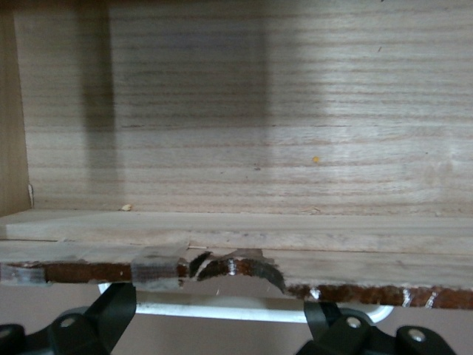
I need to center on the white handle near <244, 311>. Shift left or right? From what I can see, right.
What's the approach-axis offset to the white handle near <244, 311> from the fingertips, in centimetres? The white handle near <244, 311> is 4.3 centimetres ahead.
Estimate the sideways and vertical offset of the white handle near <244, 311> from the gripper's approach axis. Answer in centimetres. It's 1.4 centimetres right and 3.8 centimetres down.
